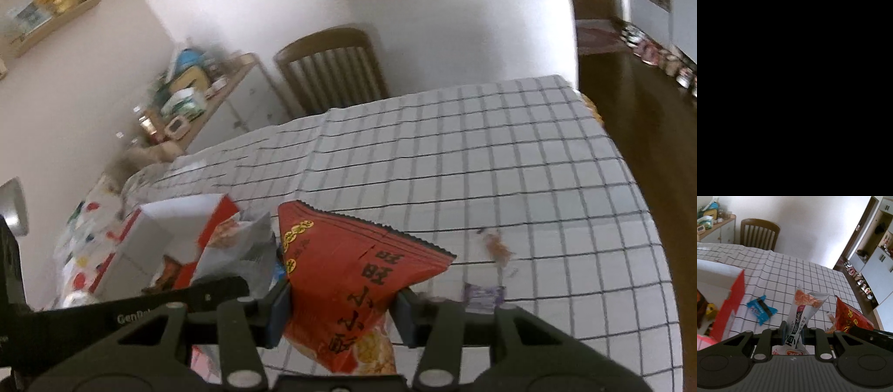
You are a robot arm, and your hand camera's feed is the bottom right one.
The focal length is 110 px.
- Quick one: depth of the spot at 834,250?
(A) 122 cm
(B) 38 cm
(C) 68 cm
(D) 21 cm
- A
- distance from camera to the spot at 748,340?
(A) 13 cm
(B) 8 cm
- B
- distance from camera to the blue wrapper seen at 761,310?
(A) 31 cm
(B) 19 cm
- A
- What's the distance from my viewpoint to the spot at 748,294?
(A) 18 cm
(B) 36 cm
- B
- Need the closer of the tablecloth seen at 794,271 and the chair seen at 759,233 to the camera.
(A) the chair
(B) the tablecloth
- B
- Between the tabletop seen at 809,268 and the red box seen at 734,301, which is at greater depth?
(A) the tabletop
(B) the red box
- A
- As seen in the photo, which lies farther from the camera: the spot at 806,229 or the spot at 852,268?
(A) the spot at 806,229
(B) the spot at 852,268
- B
